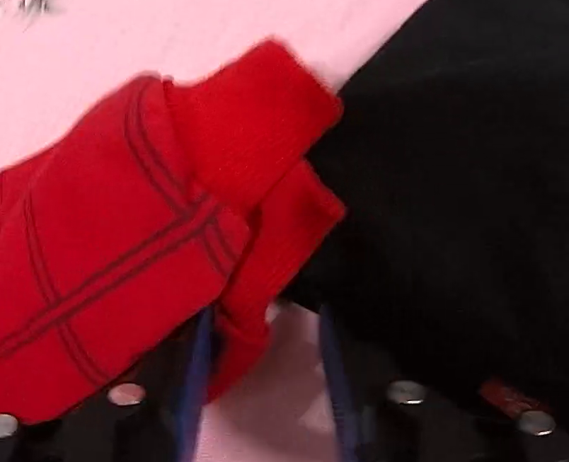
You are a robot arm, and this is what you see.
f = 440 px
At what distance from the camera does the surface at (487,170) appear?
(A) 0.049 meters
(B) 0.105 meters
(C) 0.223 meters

B

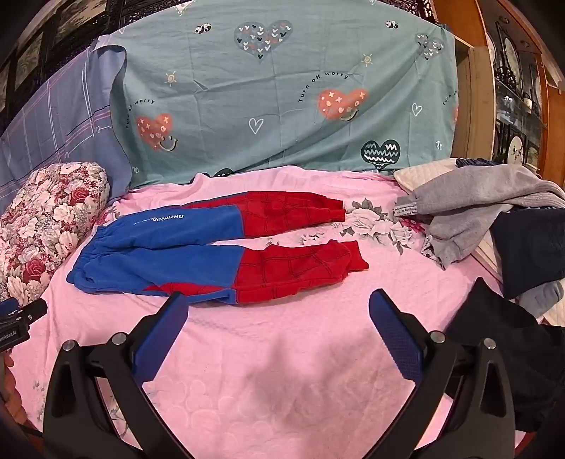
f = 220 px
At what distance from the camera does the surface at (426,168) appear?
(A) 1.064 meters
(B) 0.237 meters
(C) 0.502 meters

C

